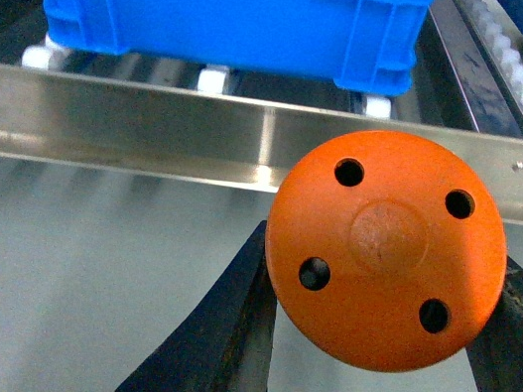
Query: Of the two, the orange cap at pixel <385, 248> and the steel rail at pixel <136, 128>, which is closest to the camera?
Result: the orange cap
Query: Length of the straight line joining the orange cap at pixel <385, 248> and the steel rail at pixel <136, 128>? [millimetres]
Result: 266 millimetres
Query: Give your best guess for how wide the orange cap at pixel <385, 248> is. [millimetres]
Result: 44 millimetres
